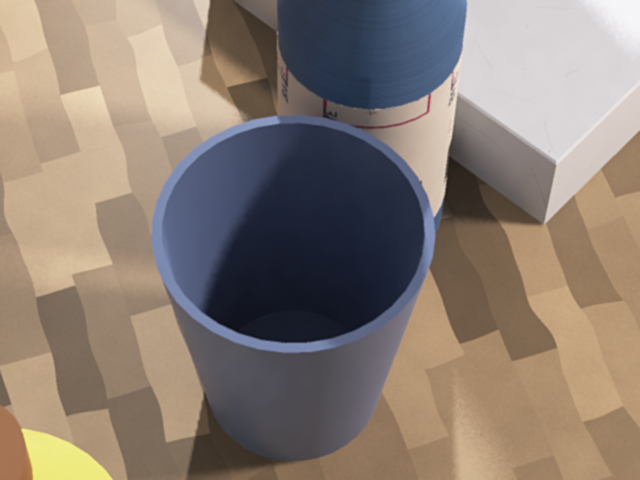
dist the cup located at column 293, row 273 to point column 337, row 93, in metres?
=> about 0.079 metres
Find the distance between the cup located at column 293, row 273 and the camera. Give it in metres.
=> about 0.602 metres
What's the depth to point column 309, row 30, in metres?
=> about 0.538 metres
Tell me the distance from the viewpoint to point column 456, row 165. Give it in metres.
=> about 0.655 metres
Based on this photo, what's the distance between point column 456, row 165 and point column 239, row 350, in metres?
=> about 0.172 metres
